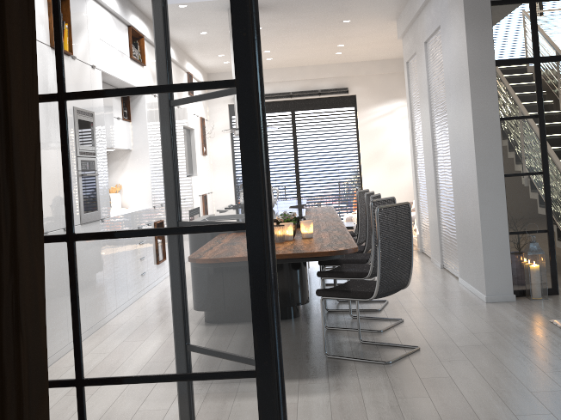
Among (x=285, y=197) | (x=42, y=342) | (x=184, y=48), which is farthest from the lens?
(x=285, y=197)

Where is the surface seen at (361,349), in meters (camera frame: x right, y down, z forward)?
(0.57, 0.97, 5.46)

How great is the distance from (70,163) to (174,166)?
38 cm

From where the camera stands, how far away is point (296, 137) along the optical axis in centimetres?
1533

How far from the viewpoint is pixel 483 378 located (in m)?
4.57

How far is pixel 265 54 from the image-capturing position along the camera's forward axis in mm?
13218

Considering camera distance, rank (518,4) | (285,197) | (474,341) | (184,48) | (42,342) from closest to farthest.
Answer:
(42,342)
(184,48)
(474,341)
(518,4)
(285,197)

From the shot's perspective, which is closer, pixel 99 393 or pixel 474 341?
pixel 99 393

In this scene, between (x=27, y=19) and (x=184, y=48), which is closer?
(x=27, y=19)

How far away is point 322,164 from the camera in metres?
15.4

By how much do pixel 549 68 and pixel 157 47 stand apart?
31.7 feet

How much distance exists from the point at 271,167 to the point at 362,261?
354 inches

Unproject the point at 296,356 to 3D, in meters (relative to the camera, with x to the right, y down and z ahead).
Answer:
(0.11, 1.01, 5.35)

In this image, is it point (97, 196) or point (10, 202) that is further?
point (97, 196)

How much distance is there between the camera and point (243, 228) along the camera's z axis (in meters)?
2.72

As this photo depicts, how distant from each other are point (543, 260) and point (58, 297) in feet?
16.8

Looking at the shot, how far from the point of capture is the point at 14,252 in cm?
242

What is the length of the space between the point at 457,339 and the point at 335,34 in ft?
23.6

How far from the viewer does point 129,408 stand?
9.12 feet

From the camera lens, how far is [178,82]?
107 inches

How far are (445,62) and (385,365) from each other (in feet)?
12.9

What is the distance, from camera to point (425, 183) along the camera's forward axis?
10067mm

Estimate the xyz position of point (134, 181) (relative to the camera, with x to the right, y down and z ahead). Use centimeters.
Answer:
(-53, -10, 273)
